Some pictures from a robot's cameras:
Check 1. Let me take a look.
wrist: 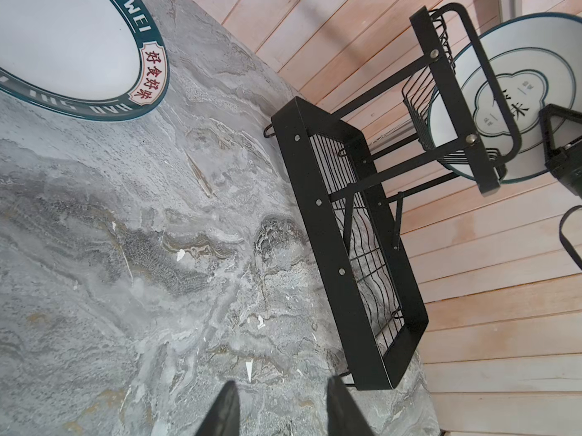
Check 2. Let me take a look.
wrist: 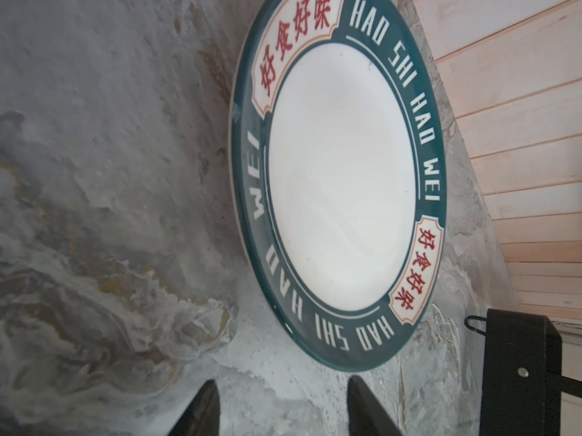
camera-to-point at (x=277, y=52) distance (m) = 0.12
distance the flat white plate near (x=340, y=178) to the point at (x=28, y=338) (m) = 0.15
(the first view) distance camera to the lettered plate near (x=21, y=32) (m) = 0.23
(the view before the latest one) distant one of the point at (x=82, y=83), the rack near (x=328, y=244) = rack near (x=328, y=244)
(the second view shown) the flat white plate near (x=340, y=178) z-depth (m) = 0.17
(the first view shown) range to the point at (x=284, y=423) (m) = 0.29
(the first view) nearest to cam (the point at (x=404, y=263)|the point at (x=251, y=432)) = point at (x=251, y=432)
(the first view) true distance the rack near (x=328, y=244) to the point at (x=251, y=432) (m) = 0.22
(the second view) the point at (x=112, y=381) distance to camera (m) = 0.09
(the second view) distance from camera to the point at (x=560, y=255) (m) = 0.48
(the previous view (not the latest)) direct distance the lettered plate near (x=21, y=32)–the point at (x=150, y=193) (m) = 0.15
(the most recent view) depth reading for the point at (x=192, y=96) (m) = 0.11
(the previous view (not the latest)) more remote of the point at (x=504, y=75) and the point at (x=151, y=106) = point at (x=504, y=75)
